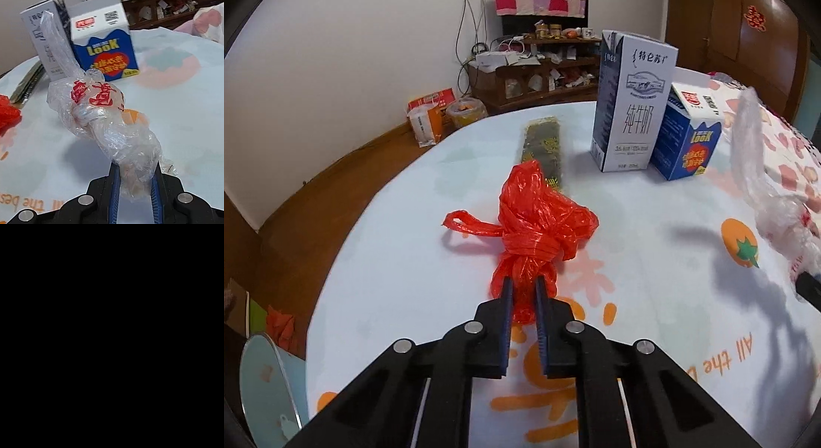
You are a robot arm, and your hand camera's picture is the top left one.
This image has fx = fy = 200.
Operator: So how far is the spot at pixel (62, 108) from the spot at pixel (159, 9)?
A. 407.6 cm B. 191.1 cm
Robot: B
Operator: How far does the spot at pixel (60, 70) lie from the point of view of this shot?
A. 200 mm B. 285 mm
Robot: B
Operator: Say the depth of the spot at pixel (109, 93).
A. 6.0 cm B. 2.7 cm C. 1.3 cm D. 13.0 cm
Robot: D
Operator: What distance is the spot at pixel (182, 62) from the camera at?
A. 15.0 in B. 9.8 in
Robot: B
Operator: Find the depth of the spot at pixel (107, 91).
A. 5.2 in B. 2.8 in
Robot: A
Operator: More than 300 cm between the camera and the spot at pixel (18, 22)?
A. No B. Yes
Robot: A
